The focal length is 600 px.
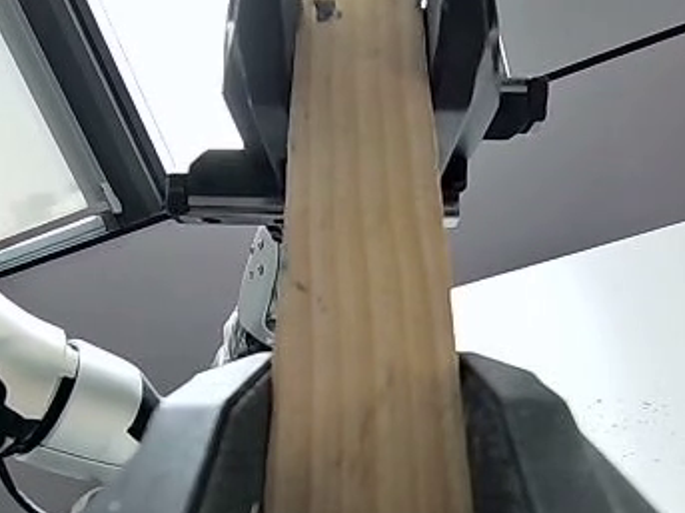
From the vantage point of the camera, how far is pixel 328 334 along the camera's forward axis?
0.101 metres

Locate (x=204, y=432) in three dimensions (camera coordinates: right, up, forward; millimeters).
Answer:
(-16, -21, 72)

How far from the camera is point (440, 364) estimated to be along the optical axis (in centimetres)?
9.6

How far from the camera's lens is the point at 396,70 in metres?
0.141

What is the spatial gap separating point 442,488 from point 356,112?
82 millimetres

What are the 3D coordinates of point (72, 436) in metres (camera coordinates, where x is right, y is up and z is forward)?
(-0.160, -0.108, 0.363)

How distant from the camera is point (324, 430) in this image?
3.56 inches

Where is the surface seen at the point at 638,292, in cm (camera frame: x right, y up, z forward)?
(33.5, -4.0, 66.7)

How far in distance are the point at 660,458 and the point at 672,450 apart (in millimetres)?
11

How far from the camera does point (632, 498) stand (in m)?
0.061

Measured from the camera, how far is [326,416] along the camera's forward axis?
0.301 feet

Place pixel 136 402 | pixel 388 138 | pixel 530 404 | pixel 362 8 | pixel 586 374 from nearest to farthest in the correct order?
1. pixel 530 404
2. pixel 388 138
3. pixel 362 8
4. pixel 136 402
5. pixel 586 374

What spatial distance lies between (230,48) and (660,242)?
76.8 cm

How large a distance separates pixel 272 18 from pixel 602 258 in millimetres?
751

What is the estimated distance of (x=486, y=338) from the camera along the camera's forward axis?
2.328 ft

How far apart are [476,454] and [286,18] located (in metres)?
0.109

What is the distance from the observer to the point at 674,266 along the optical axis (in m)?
0.697

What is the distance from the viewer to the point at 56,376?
359 mm

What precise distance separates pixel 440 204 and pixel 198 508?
7.6 cm

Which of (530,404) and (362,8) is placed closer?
(530,404)

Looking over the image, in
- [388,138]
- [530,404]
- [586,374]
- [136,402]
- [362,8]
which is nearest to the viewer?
[530,404]

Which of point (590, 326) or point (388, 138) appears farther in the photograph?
point (590, 326)
